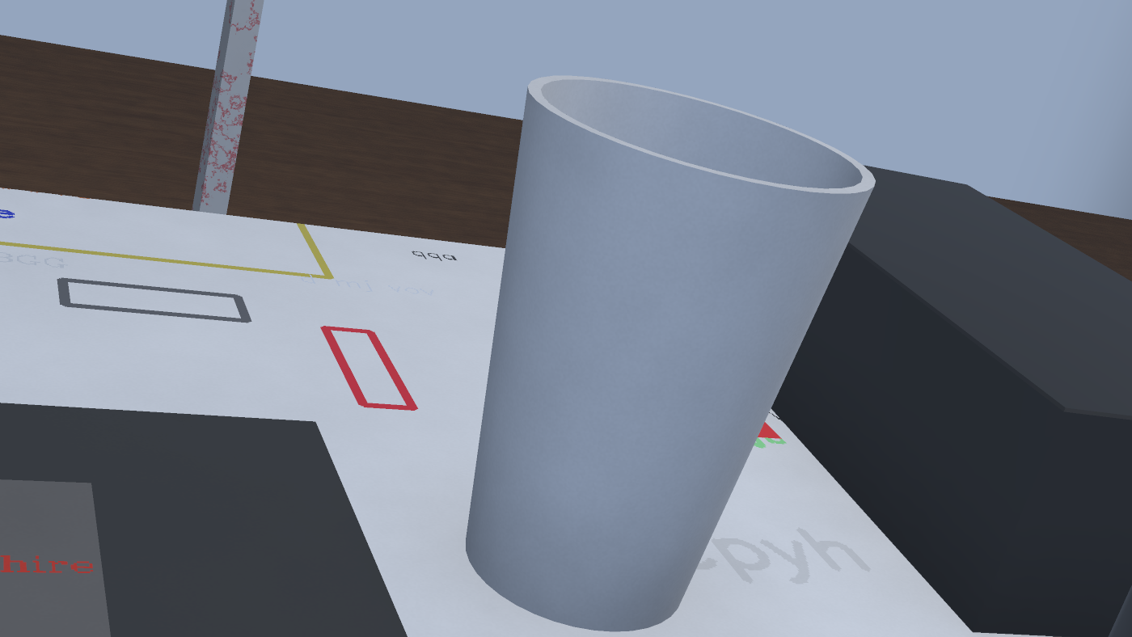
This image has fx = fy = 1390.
From the viewpoint of this photo, the box @ (977, 406) is 37.7 cm away.
The true width of the cup @ (641, 338) is 6.5 cm.
The longest measurement of the cup @ (641, 338) is around 13.2 cm.
Seen from the camera, the cup @ (641, 338) lies at a depth of 29.0 cm.
